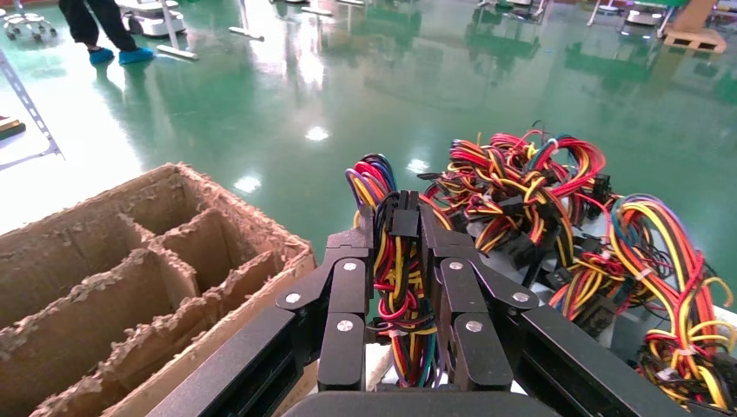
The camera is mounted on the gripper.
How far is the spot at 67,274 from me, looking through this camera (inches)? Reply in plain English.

The spot at 67,274 lies at roughly 17.7 inches from the camera.

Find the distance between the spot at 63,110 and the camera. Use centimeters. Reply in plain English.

The spot at 63,110 is at a depth of 271.5 centimeters.

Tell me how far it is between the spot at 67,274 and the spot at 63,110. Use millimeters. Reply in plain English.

The vector from the spot at 67,274 to the spot at 63,110 has a length of 3048 millimeters.

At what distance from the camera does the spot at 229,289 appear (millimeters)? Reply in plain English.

From where the picture was taken, the spot at 229,289 is about 399 millimeters away.

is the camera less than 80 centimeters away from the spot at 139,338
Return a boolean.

true

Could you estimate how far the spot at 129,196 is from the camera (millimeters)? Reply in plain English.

In camera coordinates, the spot at 129,196 has a depth of 478 millimeters.

